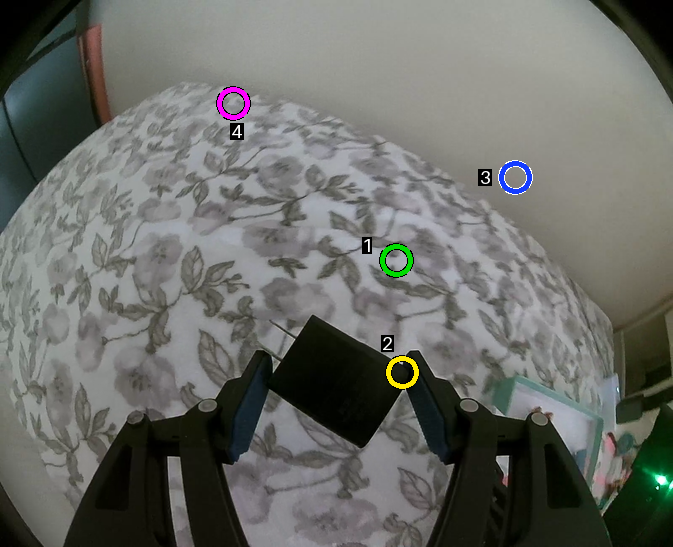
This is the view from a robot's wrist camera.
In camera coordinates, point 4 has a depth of 390 mm.
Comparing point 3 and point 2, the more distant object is point 3.
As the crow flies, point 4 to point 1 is 449 mm.
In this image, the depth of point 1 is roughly 281 mm.
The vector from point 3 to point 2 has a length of 452 mm.
